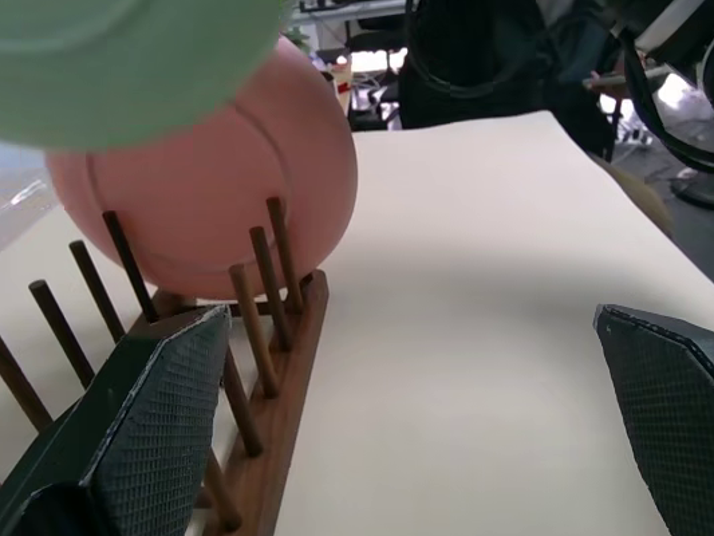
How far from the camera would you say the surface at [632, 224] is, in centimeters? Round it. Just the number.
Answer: 41
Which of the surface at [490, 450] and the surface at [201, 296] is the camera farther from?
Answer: surface at [201, 296]
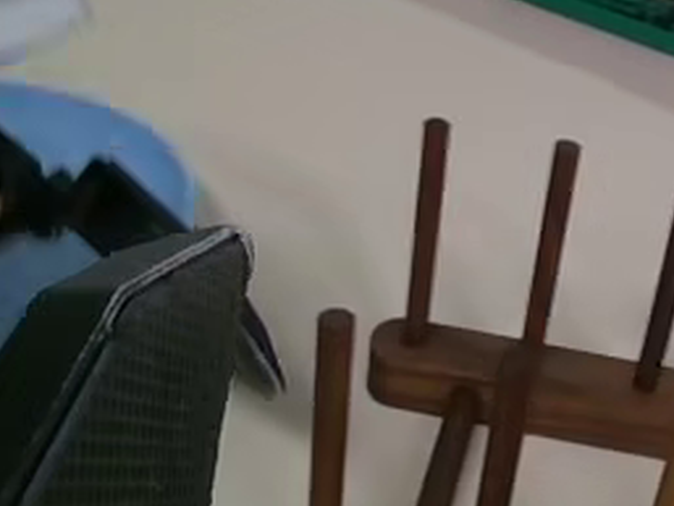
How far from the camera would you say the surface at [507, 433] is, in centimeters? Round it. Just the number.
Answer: 24
